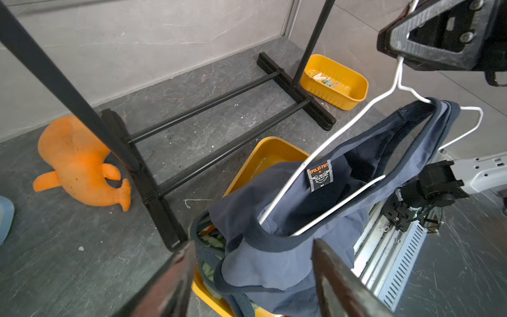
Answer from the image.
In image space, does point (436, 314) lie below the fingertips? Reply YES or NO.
YES.
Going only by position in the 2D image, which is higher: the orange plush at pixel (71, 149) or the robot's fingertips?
The orange plush at pixel (71, 149).
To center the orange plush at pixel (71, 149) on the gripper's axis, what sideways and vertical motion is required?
Left by 363 millimeters and down by 68 millimeters.
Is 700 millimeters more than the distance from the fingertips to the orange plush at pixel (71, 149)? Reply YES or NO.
YES.
